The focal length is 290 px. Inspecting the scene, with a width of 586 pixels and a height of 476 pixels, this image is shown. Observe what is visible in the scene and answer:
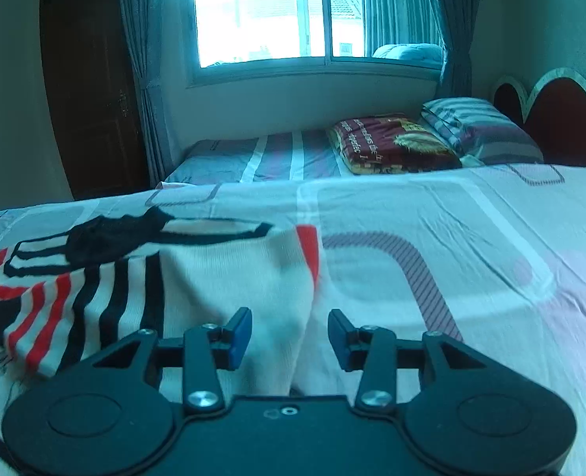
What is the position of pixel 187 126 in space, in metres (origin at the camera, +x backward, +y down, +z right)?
(-1.661, -0.702, -0.661)

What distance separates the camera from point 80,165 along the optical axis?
1723 millimetres

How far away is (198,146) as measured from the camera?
1.608m

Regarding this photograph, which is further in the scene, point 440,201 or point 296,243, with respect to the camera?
point 440,201

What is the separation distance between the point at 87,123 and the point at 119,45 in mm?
592

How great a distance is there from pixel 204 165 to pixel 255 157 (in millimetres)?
250

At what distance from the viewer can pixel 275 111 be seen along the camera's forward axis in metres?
1.664

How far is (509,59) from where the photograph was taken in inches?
48.54

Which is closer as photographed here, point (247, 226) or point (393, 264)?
point (393, 264)

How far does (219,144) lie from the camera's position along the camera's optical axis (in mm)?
1620

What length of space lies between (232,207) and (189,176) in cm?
94.0

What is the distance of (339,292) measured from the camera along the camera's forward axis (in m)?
0.230

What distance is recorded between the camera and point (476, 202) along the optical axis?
326mm

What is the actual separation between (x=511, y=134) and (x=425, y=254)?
1.289m

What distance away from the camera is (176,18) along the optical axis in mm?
1297

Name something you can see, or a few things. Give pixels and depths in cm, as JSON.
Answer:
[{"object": "small white garment", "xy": [235, 293], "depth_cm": 20.7}, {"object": "patterned bed", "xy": [456, 254], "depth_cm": 25.2}]

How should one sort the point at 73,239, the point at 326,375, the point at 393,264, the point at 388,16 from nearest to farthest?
the point at 326,375, the point at 393,264, the point at 73,239, the point at 388,16

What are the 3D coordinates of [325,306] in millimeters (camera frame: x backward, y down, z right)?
(-220, 52, 25)
